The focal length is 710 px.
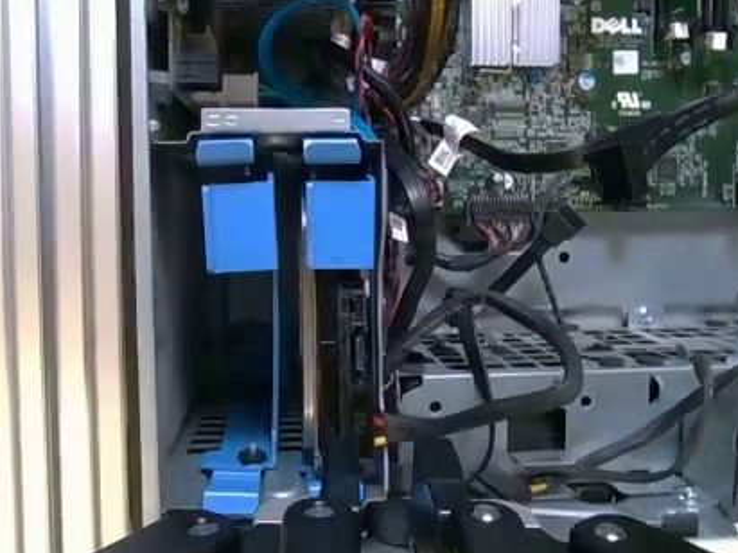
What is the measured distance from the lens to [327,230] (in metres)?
0.210

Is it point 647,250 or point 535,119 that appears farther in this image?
point 647,250

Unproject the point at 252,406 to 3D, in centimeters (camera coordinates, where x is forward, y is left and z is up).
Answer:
(31.2, 5.2, -5.7)

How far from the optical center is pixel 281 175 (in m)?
0.216

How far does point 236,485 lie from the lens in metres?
0.222

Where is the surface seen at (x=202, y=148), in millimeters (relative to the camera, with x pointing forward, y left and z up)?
(197, 47, 36)

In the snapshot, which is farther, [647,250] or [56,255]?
[647,250]

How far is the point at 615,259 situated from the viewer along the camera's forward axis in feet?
1.244

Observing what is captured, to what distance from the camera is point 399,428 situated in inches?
8.67

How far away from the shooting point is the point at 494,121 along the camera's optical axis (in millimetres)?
350

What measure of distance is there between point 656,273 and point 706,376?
150 mm

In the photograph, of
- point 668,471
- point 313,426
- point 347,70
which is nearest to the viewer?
point 313,426

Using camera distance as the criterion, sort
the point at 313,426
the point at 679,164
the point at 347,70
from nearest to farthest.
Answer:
the point at 313,426 → the point at 347,70 → the point at 679,164

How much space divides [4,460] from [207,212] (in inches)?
9.18

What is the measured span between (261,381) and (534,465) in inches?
5.34

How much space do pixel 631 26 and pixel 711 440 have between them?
203 millimetres

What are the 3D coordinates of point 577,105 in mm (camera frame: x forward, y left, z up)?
(354, -103, 85)

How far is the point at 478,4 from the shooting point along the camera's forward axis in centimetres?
33.5

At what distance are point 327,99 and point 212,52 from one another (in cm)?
6.0

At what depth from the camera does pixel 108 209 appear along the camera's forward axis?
188mm

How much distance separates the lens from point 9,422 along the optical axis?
352mm

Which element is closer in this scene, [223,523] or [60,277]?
[223,523]

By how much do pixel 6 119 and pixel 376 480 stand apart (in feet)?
0.845
